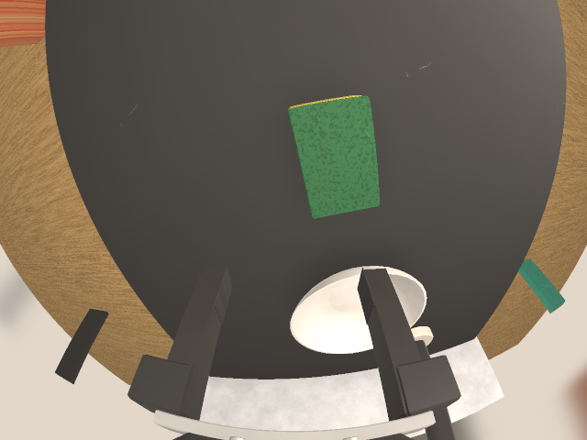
- which is nearer, the sponge located at (337,154) or pixel (163,286)
= sponge located at (337,154)
- How far away from the viewer does pixel (76,249) sit (centimetres)? Round it. Number only.
= 137
- Find the distance between the bowl located at (343,312) and pixel (163,286). Give it in centimetres. Round it. Number only.
= 28
- Which of these is closer to the viewer: pixel (243,185) or the bowl located at (343,312)?
= pixel (243,185)
- How much distance lies between the sponge located at (337,154) and pixel (293,86), point to point (centimetres)? Round it. Number only.
= 7
- Is pixel (344,22) at less than 9.5 cm from the camera? (Y/N)
= N
- distance camera pixel (388,53)
Give it in centimetres. Round it. Number only.
= 16
